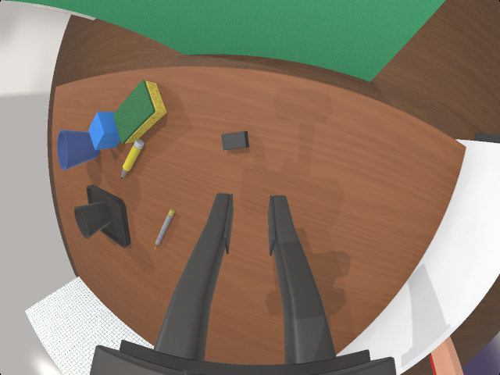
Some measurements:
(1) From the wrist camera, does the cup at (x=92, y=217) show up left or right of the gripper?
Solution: Pretty sure it's left.
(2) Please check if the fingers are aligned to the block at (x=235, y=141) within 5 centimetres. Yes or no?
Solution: Yes.
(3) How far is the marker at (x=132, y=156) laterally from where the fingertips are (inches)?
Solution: From here, 8.3 inches to the left.
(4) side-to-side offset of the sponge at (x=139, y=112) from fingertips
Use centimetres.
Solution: Maybe 17.2 centimetres to the left.
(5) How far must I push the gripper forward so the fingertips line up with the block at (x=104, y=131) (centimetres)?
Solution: About 16.2 centimetres along the axis.
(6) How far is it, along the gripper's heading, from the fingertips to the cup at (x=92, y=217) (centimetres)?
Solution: 10.7 centimetres from the fingertips.
